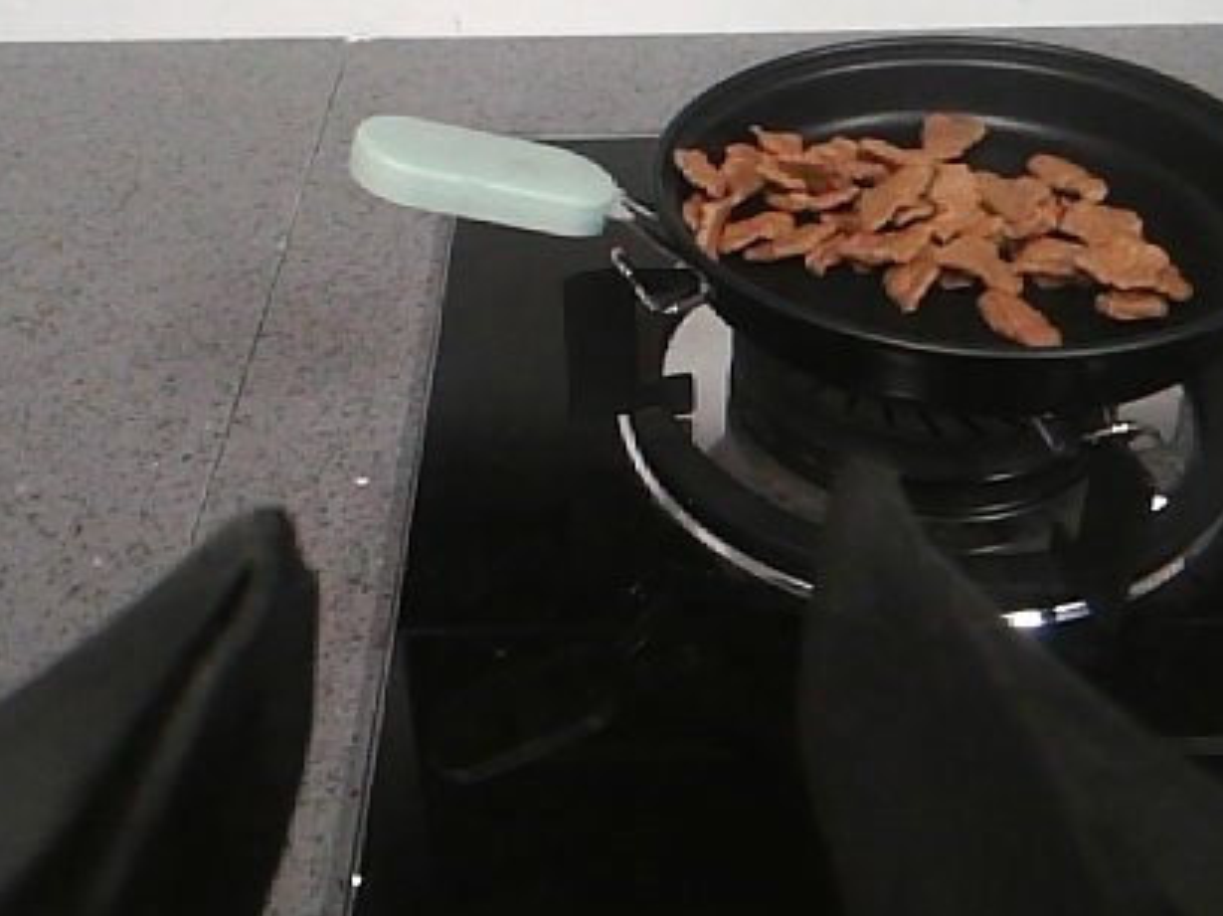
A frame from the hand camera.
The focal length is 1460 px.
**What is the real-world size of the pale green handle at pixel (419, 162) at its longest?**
2.5 inches

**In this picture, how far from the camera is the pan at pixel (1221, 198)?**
15.8 inches

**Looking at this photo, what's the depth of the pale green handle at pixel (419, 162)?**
13.4 inches

